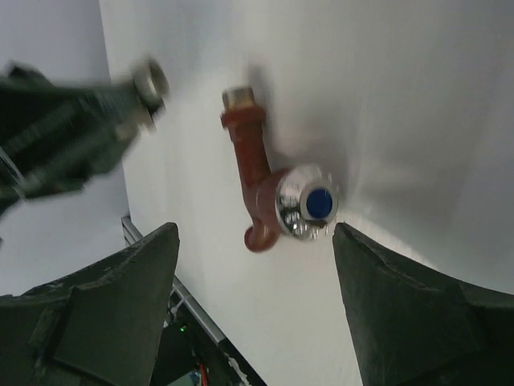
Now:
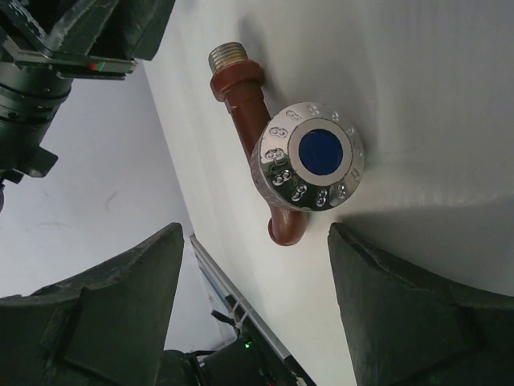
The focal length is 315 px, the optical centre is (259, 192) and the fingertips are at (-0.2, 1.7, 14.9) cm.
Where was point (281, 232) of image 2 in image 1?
[257, 242]
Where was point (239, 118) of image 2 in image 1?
[242, 150]
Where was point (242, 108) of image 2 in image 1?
[246, 141]
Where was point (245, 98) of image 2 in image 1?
[250, 134]
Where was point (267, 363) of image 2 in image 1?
[201, 345]
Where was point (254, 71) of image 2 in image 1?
[260, 115]
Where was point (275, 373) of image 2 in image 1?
[206, 354]
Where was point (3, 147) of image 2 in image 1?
out of view
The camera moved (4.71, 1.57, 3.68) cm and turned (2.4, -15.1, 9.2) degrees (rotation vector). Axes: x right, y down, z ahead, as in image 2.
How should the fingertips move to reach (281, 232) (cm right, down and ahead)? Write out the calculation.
Match in image 1: (257, 242)
Lens distortion: small
With the camera's turn undone = (257, 242) rotated by (-2.4, 15.1, -9.2) degrees = (351, 251)
Shift in x = 351 − 281 = 70 px
Pixels from centre = 351 − 259 = 92 px
Depth = (focal length × move right − pixels from centre × move ahead) / shift = (315 × 4.71 − 92 × 3.68) / 70 = (1483.65 − 338.56) / 70 = 1145.09 / 70 = 16.4 cm
Right of the camera = (x − centre x) × depth / focal length = (281 − 259) × 16.4 / 315 = 1.1 cm
Down from the camera = (y − centre y) × depth / focal length = (232 − 192) × 16.4 / 315 = 2.1 cm
From the fingertips = (right, down, depth) − fingertips = (1.1, 2.1, 16.4) − (-0.2, 1.7, 14.9) = (1.3, 0.4, 1.5) cm
Would closing now pinch that exact spot? maybe
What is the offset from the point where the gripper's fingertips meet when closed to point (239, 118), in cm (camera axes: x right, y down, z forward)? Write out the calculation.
Match in image 1: (242, 150)
Lens distortion: small
With the camera's turn undone = (242, 150) rotated by (-2.4, 15.1, -9.2) degrees = (320, 159)
Shift in x = 320 − 239 = 81 px
Pixels from centre = 320 − 259 = 61 px
Depth = (focal length × move right − pixels from centre × move ahead) / shift = (315 × 4.71 − 61 × 3.68) / 81 = (1483.65 − 224.48) / 81 = 1259.17 / 81 = 15.5 cm
Right of the camera = (x − centre x) × depth / focal length = (239 − 259) × 15.5 / 315 = -1.0 cm
Down from the camera = (y − centre y) × depth / focal length = (118 − 192) × 15.5 / 315 = -3.6 cm
From the fingertips = (right, down, depth) − fingertips = (-1.0, -3.6, 15.5) − (-0.2, 1.7, 14.9) = (-0.8, -5.3, 0.6) cm
Would closing now pinch that exact spot? no
